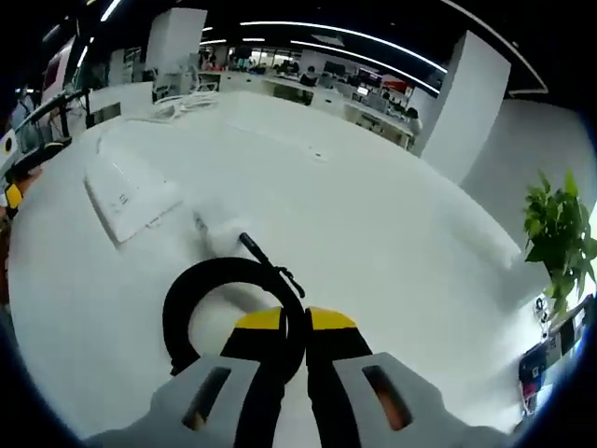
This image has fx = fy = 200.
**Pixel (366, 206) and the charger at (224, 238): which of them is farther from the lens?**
Pixel (366, 206).

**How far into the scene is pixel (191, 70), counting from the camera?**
~226.9 cm.

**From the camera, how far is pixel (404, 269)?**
~22.7 cm.

